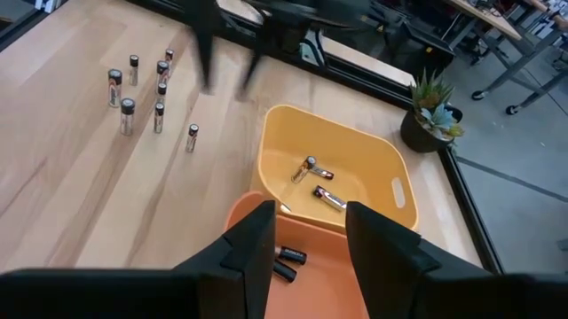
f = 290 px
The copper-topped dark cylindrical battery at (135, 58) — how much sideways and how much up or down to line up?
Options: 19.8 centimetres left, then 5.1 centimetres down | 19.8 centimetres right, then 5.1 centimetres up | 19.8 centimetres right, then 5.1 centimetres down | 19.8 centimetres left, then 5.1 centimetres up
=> 19.8 centimetres left, then 5.1 centimetres up
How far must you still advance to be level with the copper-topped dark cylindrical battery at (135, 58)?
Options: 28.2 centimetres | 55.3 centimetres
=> 28.2 centimetres
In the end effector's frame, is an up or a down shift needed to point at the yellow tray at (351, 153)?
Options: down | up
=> down
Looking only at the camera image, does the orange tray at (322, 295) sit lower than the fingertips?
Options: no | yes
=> yes
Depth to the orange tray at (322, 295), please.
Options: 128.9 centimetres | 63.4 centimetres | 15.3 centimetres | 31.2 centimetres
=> 31.2 centimetres
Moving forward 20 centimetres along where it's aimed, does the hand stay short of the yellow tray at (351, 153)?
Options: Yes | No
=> Yes
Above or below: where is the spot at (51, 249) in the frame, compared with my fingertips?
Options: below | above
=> below
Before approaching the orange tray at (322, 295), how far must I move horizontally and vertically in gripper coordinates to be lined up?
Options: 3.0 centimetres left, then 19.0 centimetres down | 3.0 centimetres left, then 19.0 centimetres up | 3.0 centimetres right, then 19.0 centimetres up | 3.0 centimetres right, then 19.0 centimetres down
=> 3.0 centimetres right, then 19.0 centimetres down
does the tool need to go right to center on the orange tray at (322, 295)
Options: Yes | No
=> Yes
